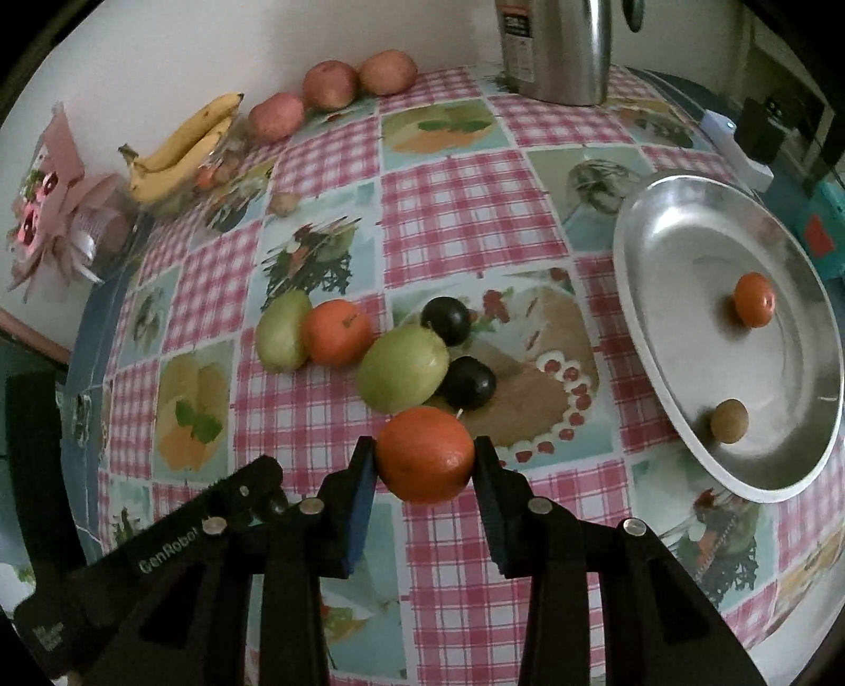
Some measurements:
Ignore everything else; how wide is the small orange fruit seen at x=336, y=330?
4.0 cm.
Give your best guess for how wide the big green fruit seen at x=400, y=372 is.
3.9 cm.
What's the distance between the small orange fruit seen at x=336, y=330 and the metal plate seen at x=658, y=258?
21.5 cm.
